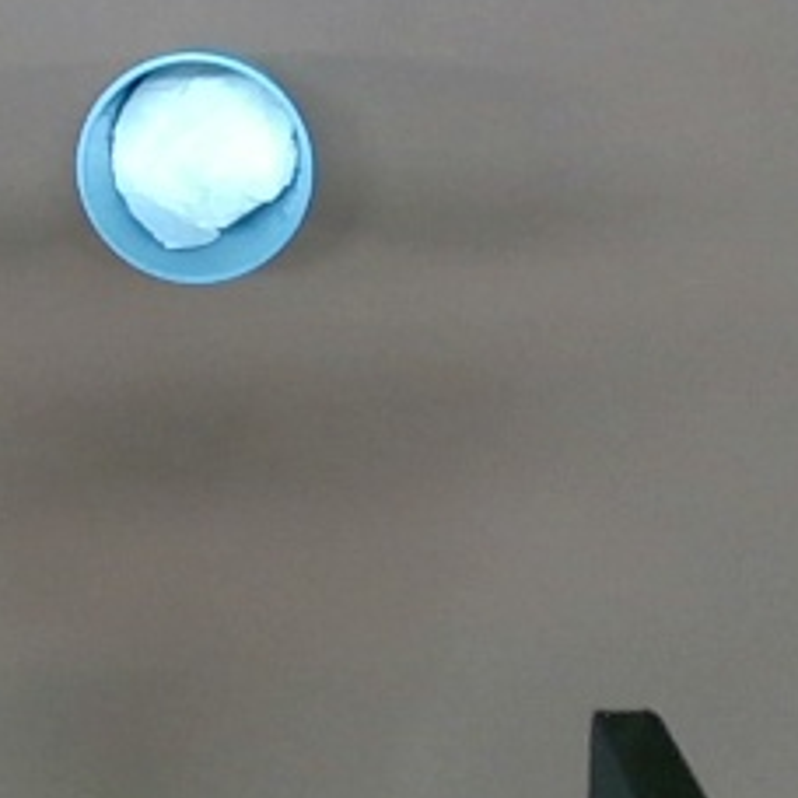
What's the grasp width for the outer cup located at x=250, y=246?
3.3 in

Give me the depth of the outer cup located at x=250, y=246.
19.1 in

